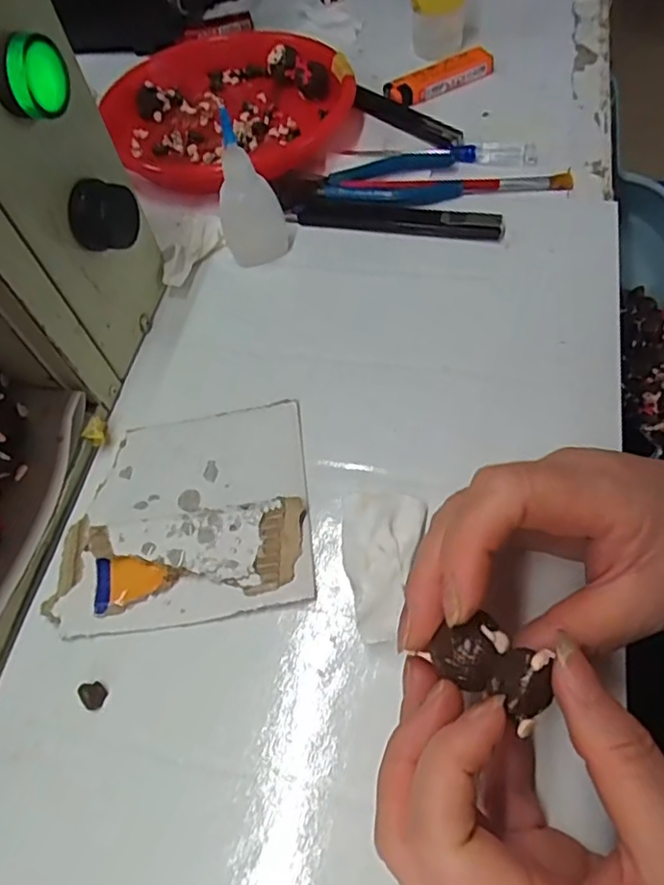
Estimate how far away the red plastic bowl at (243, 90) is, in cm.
44.3
